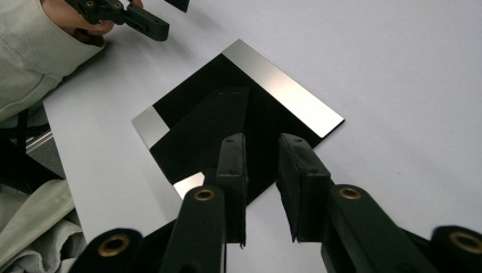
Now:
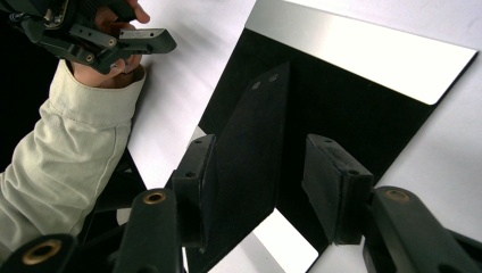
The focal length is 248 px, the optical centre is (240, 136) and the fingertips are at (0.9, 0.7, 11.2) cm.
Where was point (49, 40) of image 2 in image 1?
out of view
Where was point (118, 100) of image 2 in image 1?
[71, 51]
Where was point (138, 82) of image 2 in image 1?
[96, 47]
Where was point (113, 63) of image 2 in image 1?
[102, 19]
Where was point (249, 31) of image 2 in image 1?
[224, 56]
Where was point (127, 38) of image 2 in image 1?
[133, 11]
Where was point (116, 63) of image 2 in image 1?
[103, 21]
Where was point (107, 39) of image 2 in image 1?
[114, 1]
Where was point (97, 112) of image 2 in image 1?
[41, 49]
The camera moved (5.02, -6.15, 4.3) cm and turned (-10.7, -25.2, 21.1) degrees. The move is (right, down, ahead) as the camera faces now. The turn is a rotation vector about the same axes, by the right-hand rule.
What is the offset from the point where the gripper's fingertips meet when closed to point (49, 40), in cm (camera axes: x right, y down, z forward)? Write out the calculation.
Same point in image 1: out of view, so can't triangulate
Estimated depth: about 21.4 cm
Right of the camera: about -16.7 cm
Down from the camera: about -8.4 cm
Offset = (right, down, depth) - fingertips = (-16.7, -8.4, 21.4) - (0.9, 0.7, 11.2) = (-17.6, -9.1, 10.2) cm
Between the fingers? no
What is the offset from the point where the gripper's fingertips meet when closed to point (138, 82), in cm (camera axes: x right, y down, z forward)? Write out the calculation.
Same point in image 1: (96, 47)
Lens distortion: small
Corrected for the turn = (96, 47) rotated by (10.7, 25.2, -21.1) degrees = (185, 46)
Shift in x = 185 - 138 = 47 px
Pixels from centre = 185 - 240 = -55 px
Depth = (focal length * move right - pixels from centre * move ahead) / shift = (248 * 5.02 - (-55) * 4.3) / 47 = (1244.96 - (-236.5)) / 47 = 1481.46 / 47 = 31.5 cm
Right of the camera: about -13.1 cm
Down from the camera: about -6.9 cm
Offset = (right, down, depth) - fingertips = (-13.1, -6.9, 31.5) - (0.9, 0.7, 11.2) = (-14.0, -7.6, 20.3) cm
Between the fingers? no
